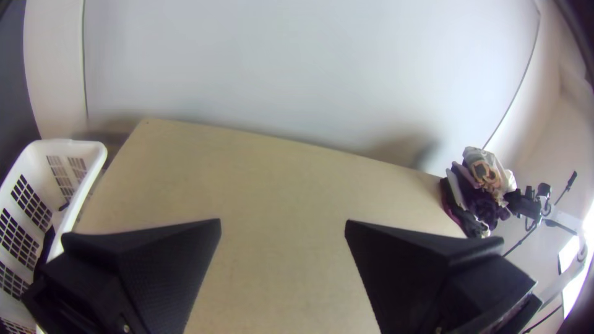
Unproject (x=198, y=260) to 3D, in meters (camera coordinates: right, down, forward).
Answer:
(-0.036, 0.039, 0.082)

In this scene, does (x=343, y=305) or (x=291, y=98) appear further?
(x=291, y=98)

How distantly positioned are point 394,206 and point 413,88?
16.40 inches

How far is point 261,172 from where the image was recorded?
0.46 meters

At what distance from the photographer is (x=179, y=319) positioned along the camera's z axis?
0.06 m

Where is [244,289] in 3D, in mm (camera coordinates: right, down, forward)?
(-54, 173, 274)

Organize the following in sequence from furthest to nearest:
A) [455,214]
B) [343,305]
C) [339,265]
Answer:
[455,214]
[339,265]
[343,305]

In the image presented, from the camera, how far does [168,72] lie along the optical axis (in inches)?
20.02

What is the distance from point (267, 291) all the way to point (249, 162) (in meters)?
0.28

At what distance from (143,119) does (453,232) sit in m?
0.98

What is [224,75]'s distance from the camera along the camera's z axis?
1.775ft

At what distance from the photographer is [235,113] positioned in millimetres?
629

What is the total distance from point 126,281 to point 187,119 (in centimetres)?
66.9

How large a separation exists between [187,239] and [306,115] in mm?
624

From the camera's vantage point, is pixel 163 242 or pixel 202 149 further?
pixel 202 149

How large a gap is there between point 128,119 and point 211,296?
662mm

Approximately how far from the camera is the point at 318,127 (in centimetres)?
68.9

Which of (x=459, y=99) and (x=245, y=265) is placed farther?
(x=459, y=99)

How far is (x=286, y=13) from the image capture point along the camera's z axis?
43.1 cm

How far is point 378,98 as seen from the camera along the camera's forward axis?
2.037 feet

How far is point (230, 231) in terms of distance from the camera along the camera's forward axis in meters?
0.34

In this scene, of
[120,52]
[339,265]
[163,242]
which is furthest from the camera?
[120,52]

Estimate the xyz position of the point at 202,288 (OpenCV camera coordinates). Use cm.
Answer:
(-11.3, 16.7, 25.6)
